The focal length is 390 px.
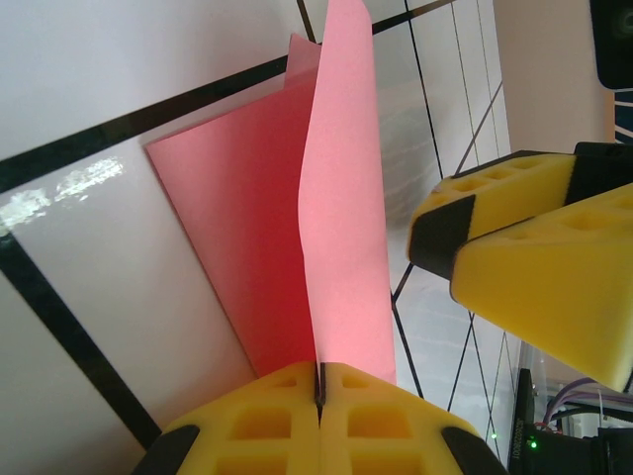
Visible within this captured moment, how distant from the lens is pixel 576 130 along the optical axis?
1.654 feet

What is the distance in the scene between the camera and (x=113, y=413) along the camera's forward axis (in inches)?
2.59

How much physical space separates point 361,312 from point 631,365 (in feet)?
0.197

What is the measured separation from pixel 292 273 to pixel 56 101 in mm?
57

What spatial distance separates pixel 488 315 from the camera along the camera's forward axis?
0.312ft

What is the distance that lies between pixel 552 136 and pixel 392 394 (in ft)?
1.850

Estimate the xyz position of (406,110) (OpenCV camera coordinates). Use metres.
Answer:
(0.044, -0.062, 0.186)

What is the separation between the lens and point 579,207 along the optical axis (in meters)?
0.095

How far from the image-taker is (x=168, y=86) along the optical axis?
0.253 ft

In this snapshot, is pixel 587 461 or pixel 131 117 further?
pixel 587 461

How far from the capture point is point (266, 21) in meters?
0.103

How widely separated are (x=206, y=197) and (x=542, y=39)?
540 millimetres

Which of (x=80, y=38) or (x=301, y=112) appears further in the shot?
(x=301, y=112)

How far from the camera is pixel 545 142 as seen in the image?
1.727ft

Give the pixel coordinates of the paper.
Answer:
(340, 218)

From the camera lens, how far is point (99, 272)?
0.213 ft

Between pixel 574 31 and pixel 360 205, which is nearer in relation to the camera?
pixel 360 205

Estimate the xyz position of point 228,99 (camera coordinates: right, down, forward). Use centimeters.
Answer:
(-2.0, -3.3, 9.1)
